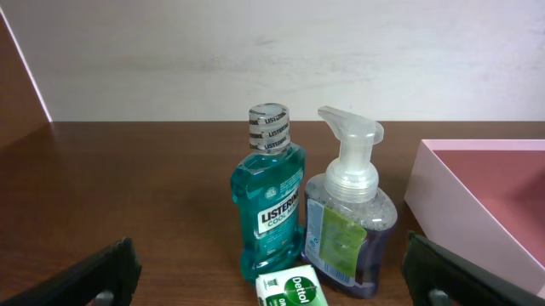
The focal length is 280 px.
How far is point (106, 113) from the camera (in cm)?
64.0
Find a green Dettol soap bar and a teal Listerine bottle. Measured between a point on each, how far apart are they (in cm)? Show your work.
Green Dettol soap bar: at (288, 287), depth ≈ 23.8 cm
Teal Listerine bottle: at (269, 172), depth ≈ 21.4 cm
Offset across the image ≈ 10.2 cm
Depth offset = 23.8 - 21.4 = 2.4 cm
Total distance = sqrt(offset across the image^2 + depth offset^2) = sqrt(10.2^2 + 2.4^2) = 10.5 cm
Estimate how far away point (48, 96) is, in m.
0.62
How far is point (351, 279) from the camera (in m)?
0.25
